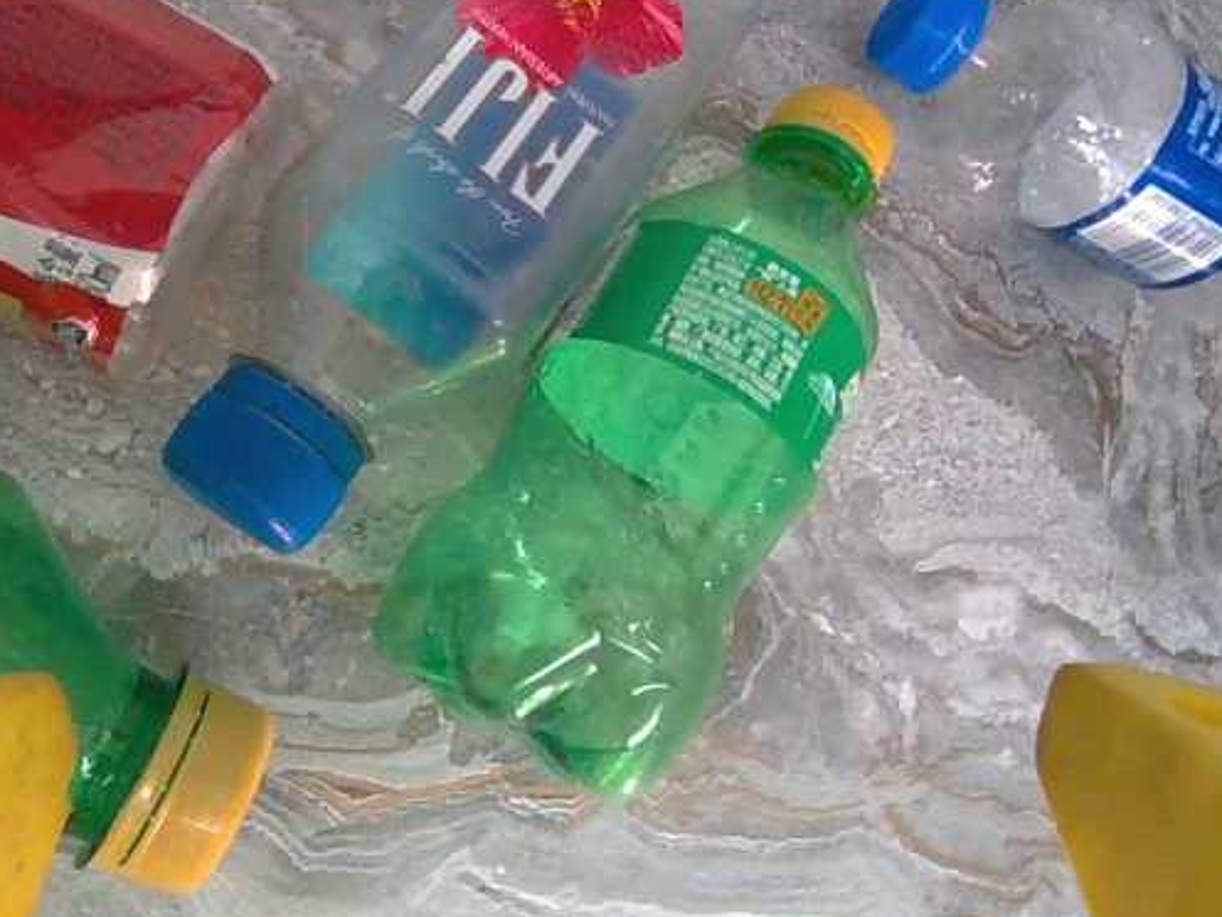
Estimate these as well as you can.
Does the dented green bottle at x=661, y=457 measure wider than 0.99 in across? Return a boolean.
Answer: True
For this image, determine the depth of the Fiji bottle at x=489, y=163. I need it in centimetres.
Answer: Around 17.0 cm.
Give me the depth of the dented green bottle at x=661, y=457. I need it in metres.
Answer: 0.168 m from the camera.
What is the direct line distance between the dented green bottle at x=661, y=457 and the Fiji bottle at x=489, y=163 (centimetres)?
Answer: They're about 6.0 cm apart.
